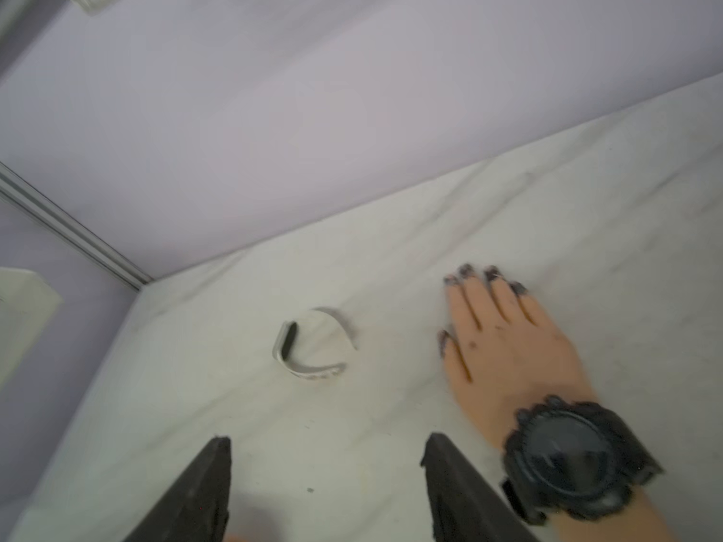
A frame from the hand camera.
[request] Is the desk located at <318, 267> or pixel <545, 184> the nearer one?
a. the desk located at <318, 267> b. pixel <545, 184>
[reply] b.
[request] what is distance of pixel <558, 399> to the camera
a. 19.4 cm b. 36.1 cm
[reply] a.
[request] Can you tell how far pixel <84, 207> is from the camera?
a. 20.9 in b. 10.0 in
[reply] a.
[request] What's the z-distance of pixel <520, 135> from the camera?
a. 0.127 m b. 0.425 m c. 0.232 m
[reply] b.
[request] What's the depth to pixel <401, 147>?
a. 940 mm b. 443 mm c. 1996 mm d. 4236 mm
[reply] b.
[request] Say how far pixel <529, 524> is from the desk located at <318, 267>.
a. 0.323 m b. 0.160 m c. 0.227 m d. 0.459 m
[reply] a.
